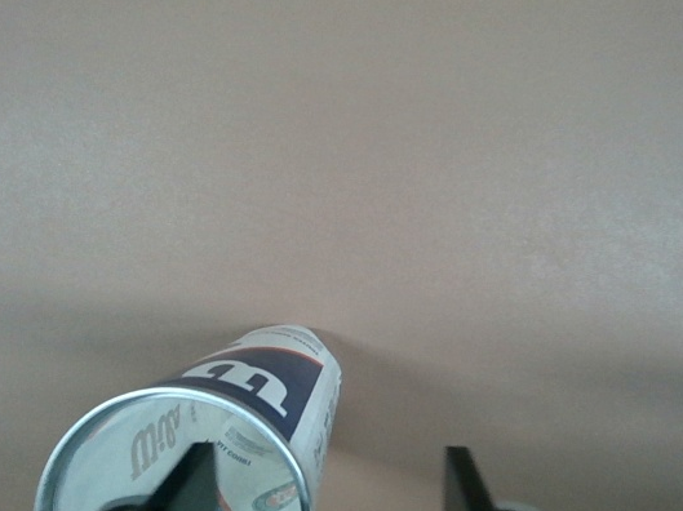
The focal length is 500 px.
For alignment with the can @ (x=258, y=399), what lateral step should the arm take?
0.024 m left.
